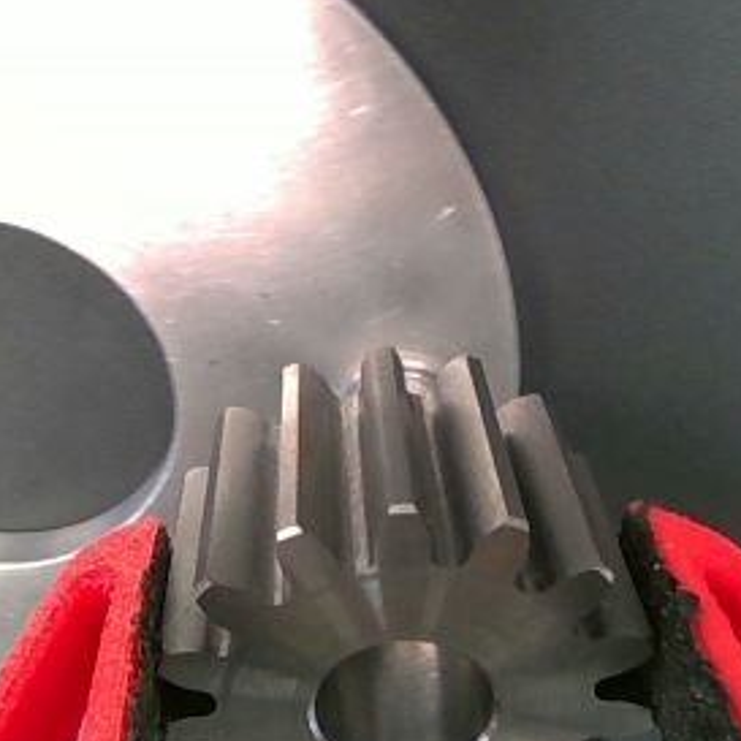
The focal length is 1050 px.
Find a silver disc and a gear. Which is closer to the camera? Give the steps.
Silver disc: pixel (128, 80), depth: about 11.5 cm
Gear: pixel (400, 595), depth: about 8.1 cm
Depths: 8.1 < 11.5
Closer: gear
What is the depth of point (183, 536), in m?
0.10
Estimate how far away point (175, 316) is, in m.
0.13
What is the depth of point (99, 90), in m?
0.12
